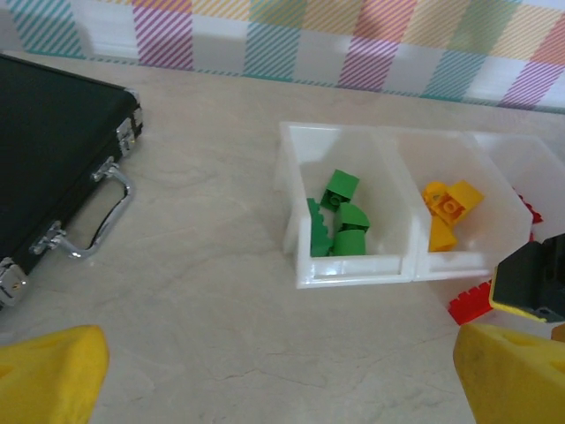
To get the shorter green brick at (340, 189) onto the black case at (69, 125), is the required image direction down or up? Up
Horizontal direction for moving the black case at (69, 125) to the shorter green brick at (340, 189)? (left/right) Right
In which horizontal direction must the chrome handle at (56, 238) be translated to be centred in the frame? Right
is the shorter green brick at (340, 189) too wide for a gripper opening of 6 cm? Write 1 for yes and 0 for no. 0
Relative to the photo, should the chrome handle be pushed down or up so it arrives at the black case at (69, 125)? Up
